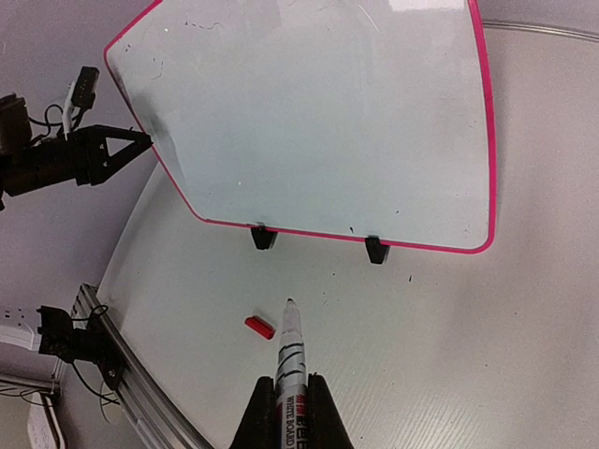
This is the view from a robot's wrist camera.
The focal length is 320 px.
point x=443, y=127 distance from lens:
202 millimeters.
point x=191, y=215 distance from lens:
550 millimeters.
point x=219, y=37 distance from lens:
233 millimeters.
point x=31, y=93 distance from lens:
464 millimeters.
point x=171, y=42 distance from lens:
257 millimeters.
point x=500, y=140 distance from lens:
306 millimeters.
